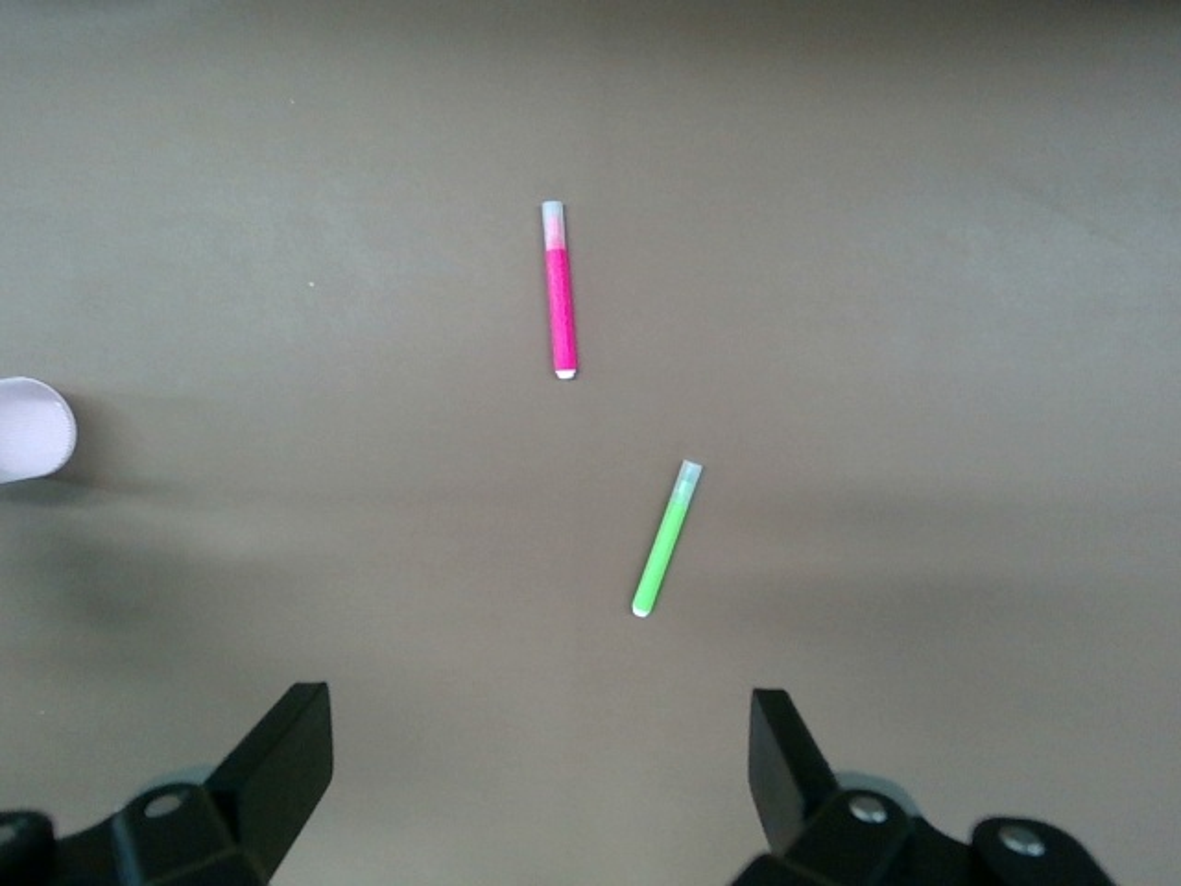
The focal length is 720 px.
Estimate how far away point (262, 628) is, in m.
0.59
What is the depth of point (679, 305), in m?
0.55
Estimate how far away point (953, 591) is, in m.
0.57
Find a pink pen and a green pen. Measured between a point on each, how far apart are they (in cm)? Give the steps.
Pink pen: pixel (563, 342), depth ≈ 54.6 cm
Green pen: pixel (691, 471), depth ≈ 56.5 cm
Difference across the image ≈ 14.1 cm
Depth difference = 56.5 - 54.6 = 1.9 cm
Total distance = √(difference across the image² + depth difference²) = √(14.1² + 1.9²) = 14.2 cm
